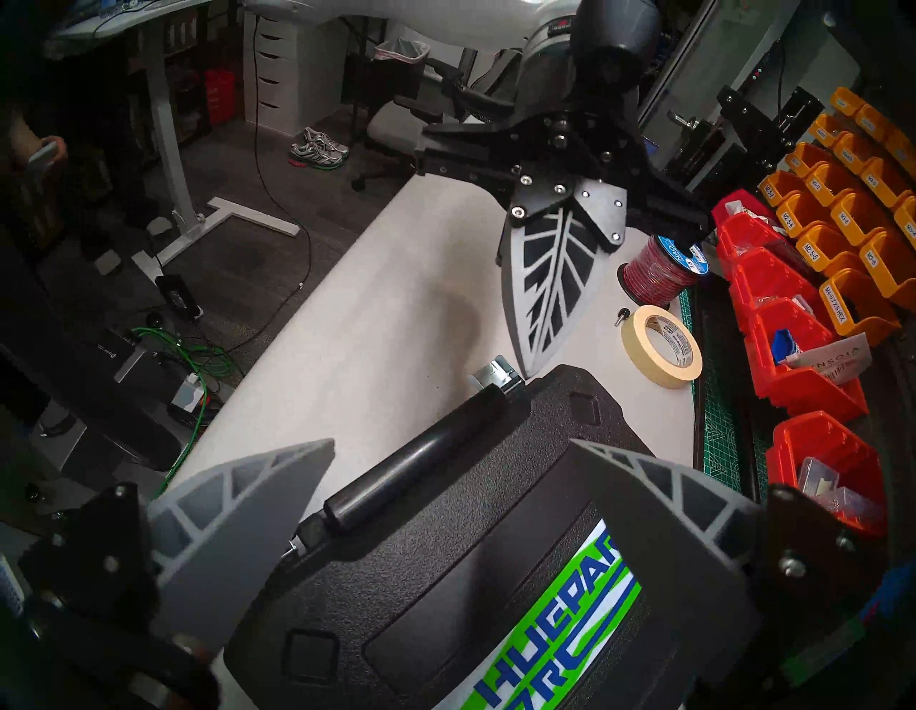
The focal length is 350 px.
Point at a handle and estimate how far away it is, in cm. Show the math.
Position in the image: (421, 454)
Edge pixels: (328, 523), (505, 397)
Span in pixels = sqrt((505 - 328)^2 + (523 - 397)^2) = 217 px
Real span: about 11.5 cm
Distance = focal length * real span / span in pixels = 350 * 11.5 / 217 = 18.5 cm
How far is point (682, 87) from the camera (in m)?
1.354
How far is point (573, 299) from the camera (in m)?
0.138
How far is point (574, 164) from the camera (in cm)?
14.8
